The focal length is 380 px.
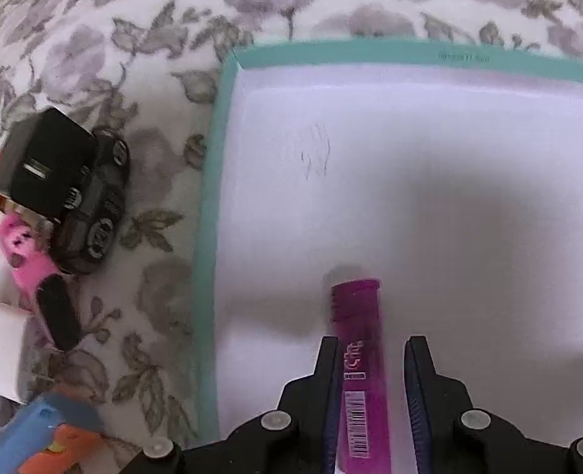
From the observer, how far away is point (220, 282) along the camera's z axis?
0.534ft

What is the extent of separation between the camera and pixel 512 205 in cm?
15.5

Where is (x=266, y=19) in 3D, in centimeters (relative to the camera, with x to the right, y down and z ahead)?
(-2.1, -13.3, 20.9)

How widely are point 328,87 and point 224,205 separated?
78 mm

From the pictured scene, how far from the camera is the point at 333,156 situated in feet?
0.569

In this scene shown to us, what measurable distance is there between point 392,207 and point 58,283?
149 millimetres

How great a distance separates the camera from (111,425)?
0.154m

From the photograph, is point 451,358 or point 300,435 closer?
point 300,435

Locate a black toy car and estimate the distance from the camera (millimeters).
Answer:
(90,196), 159 millimeters

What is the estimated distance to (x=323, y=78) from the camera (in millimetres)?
179

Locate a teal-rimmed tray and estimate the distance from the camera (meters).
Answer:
(208, 259), 0.143 meters

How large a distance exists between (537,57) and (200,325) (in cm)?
19.9

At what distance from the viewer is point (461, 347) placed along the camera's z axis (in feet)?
0.461

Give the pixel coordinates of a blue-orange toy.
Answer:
(42, 452)

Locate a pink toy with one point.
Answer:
(25, 259)

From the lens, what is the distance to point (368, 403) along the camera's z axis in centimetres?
12.9

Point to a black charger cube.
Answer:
[42,158]

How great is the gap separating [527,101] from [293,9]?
0.150 m

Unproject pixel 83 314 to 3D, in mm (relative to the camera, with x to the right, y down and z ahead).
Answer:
(-108, 37, 172)

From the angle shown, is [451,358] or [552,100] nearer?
[451,358]

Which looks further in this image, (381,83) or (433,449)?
(381,83)

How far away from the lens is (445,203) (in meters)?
0.160

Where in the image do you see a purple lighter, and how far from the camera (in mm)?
[362,383], 132 mm
